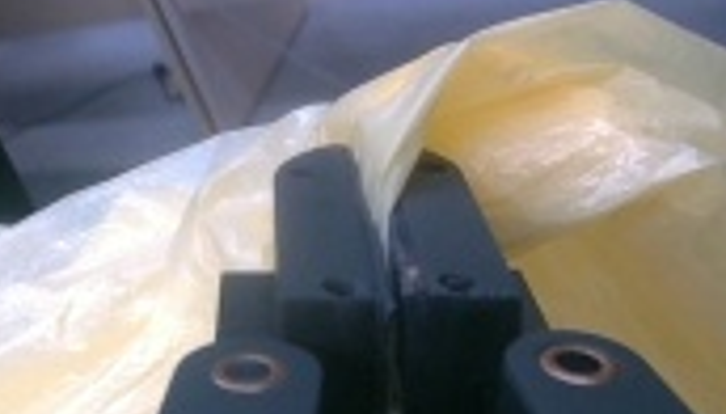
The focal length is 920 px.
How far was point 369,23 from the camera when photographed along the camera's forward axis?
7.249ft

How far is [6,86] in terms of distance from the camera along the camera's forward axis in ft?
8.202

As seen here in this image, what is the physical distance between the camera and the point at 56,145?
2.180 m

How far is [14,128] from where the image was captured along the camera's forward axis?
2.304 meters

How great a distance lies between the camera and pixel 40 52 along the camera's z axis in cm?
259.6

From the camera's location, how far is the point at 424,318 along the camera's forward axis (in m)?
0.079

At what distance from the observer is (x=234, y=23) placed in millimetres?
1999
